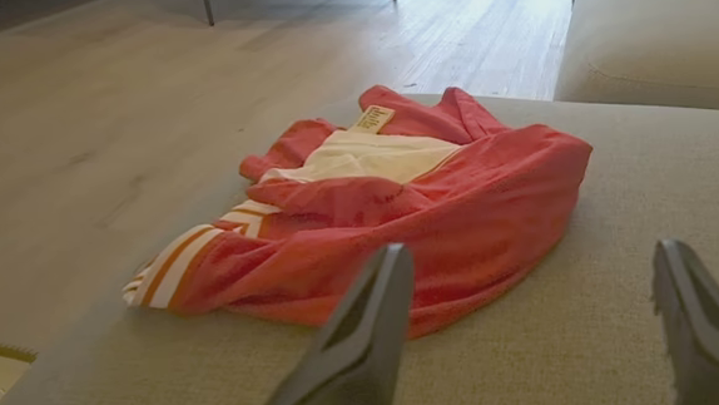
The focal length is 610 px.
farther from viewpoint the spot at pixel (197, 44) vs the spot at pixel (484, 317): spot at pixel (197, 44)
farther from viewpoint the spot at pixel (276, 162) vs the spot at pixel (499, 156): spot at pixel (276, 162)
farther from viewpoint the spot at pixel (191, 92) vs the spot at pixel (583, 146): spot at pixel (191, 92)
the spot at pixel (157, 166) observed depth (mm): 1387
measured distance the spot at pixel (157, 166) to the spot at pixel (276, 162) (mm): 986
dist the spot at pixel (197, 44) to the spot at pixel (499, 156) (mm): 1886
